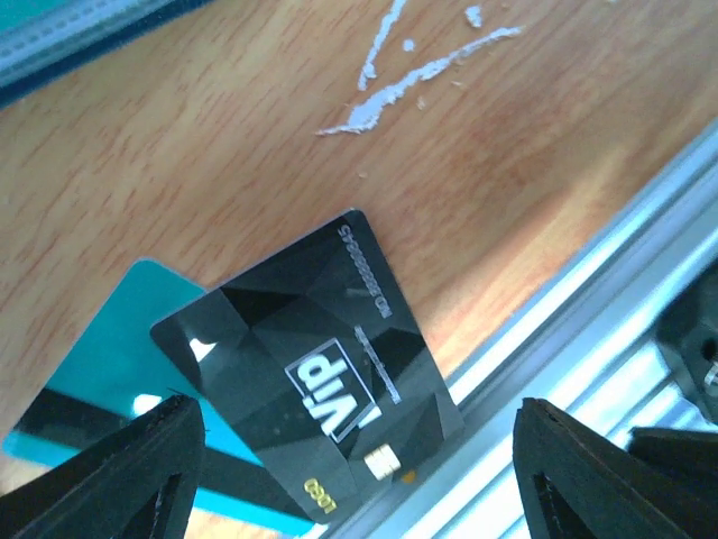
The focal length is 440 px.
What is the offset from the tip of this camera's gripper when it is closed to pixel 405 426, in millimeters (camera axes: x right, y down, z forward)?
(14, 13, 33)

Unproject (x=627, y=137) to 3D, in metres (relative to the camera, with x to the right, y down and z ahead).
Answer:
(0.075, -0.035, 0.119)

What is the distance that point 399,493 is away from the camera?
162mm

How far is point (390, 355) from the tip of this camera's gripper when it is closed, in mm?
26

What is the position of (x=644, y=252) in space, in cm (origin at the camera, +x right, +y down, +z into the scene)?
(10.6, -0.5, 16.0)

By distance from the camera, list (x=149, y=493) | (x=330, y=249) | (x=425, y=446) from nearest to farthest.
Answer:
1. (x=149, y=493)
2. (x=330, y=249)
3. (x=425, y=446)

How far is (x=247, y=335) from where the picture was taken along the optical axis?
10.2cm

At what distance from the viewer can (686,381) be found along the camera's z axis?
16.0cm

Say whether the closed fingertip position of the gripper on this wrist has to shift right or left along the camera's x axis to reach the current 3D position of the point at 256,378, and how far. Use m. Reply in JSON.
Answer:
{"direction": "left", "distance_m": 0.025}

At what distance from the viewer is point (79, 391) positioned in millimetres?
93

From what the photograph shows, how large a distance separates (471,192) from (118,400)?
0.095 m

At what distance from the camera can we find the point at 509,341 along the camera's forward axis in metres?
0.158

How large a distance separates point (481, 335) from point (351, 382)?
0.041 metres

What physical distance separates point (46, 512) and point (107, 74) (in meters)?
0.067

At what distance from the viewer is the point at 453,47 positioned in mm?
94

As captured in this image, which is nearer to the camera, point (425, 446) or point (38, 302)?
point (38, 302)

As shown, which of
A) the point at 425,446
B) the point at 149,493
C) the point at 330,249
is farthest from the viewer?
the point at 425,446

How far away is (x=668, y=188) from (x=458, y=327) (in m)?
0.101

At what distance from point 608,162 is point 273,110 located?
0.303ft

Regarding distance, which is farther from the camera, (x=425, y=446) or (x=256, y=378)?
(x=425, y=446)

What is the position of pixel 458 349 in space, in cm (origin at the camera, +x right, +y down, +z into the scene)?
(3.0, 2.4, 12.7)

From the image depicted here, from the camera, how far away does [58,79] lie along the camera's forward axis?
0.073 m

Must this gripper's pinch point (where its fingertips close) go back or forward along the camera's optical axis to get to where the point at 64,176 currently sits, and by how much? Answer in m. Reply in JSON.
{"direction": "back", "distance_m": 0.017}

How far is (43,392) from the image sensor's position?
91 mm

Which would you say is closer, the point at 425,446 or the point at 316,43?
the point at 316,43

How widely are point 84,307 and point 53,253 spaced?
0.040 feet

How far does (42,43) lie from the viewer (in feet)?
0.202
